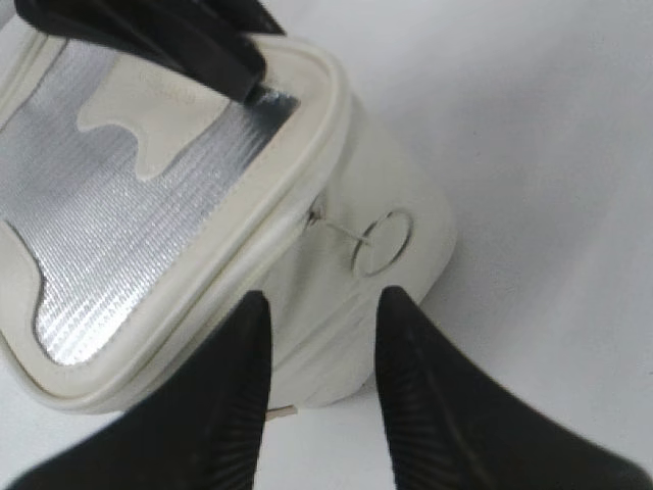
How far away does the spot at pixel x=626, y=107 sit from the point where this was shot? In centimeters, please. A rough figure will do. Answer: 22
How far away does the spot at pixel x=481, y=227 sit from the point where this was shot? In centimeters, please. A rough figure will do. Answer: 22
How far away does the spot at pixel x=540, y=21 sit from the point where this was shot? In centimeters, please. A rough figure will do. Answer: 25
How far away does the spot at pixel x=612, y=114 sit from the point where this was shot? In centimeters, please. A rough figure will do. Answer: 22
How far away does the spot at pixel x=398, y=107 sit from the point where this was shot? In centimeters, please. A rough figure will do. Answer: 27
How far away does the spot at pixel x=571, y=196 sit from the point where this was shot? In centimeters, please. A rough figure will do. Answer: 21
